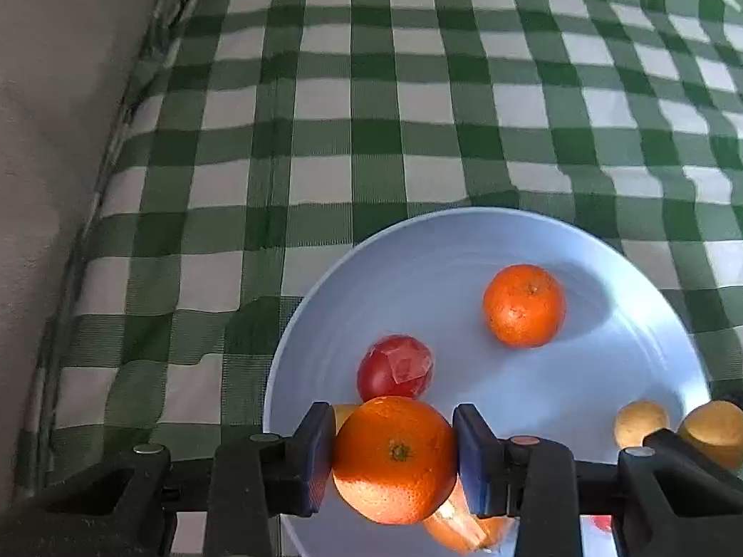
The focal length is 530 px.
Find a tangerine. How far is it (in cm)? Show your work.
Position in the image: (524, 305)
Opposite edges: (481, 306), (565, 306)
Span in pixels = 565 - 481 = 84 px
Actual span ≈ 3.8 cm
Depth = focal length · actual span / span in pixels = 530 · 3.8 / 84 = 24.0 cm
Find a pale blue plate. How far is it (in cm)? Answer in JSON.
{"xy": [412, 254], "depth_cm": 24.0}
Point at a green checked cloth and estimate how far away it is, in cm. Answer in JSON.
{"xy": [484, 62], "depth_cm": 32.4}
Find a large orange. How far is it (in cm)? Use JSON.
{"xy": [396, 459], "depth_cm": 12.5}
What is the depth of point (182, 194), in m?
0.266
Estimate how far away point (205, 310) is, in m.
0.238
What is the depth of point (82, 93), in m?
0.224
